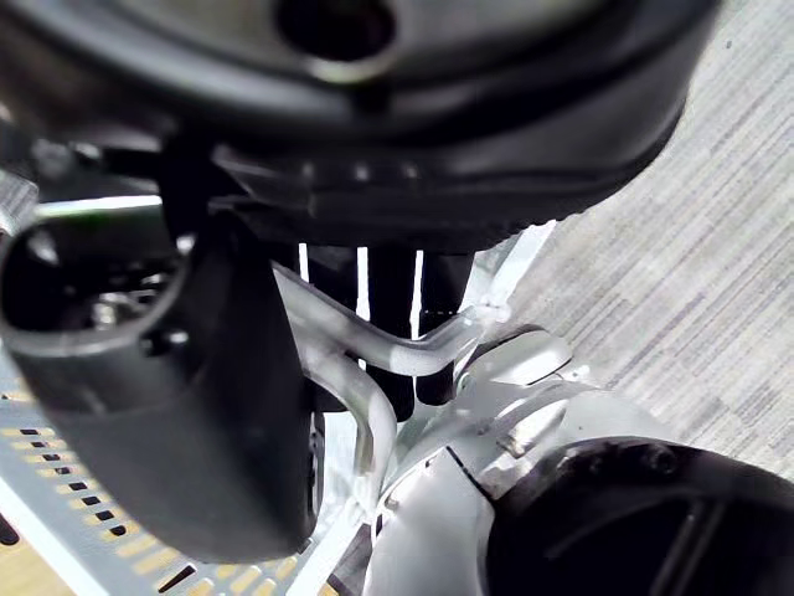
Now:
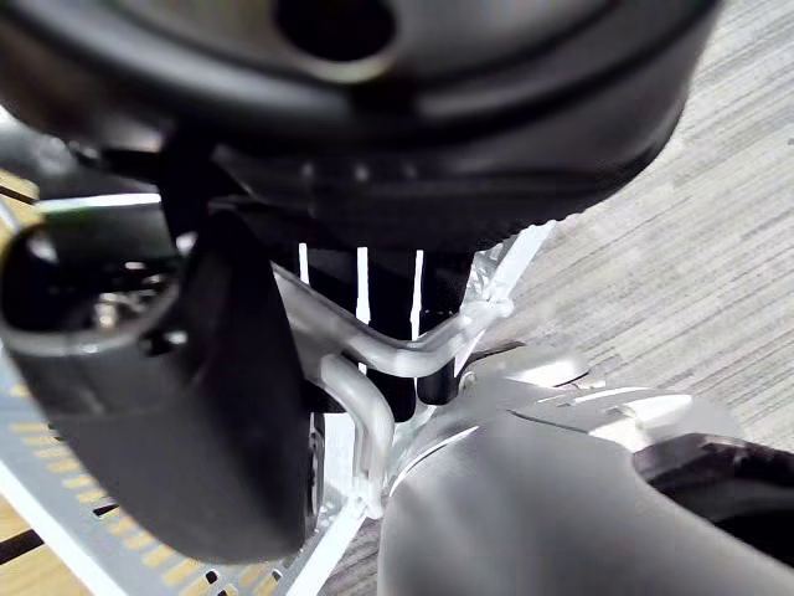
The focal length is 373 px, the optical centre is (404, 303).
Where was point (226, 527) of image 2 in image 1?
on the gripper
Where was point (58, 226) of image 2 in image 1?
on the gripper
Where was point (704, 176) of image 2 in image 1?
hidden
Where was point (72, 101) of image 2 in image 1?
on the gripper
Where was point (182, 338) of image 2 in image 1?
on the gripper
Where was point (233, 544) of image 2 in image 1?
on the gripper
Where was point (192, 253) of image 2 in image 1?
on the gripper
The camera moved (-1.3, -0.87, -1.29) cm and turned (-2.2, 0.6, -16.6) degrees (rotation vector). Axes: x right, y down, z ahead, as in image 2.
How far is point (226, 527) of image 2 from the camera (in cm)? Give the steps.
In image 1: it moves with the camera, so can't triangulate
Estimated depth ~ 6.3 cm
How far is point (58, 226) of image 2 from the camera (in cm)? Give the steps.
In image 1: it moves with the camera, so can't triangulate
Estimated depth ~ 4.5 cm
